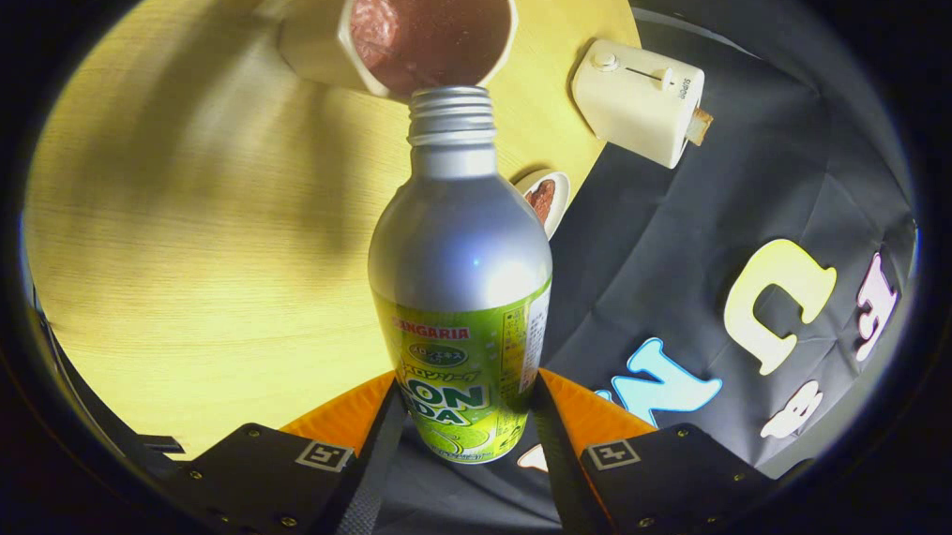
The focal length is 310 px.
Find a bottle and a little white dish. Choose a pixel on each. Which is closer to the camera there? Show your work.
Bottle: at (459, 244), depth ≈ 8.1 cm
Little white dish: at (534, 178), depth ≈ 41.0 cm
Comparison: 8.1 < 41.0
Answer: bottle
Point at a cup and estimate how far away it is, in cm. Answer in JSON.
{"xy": [400, 28], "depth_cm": 16.2}
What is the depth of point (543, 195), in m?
0.48
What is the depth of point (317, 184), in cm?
22.8
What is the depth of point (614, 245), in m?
0.63
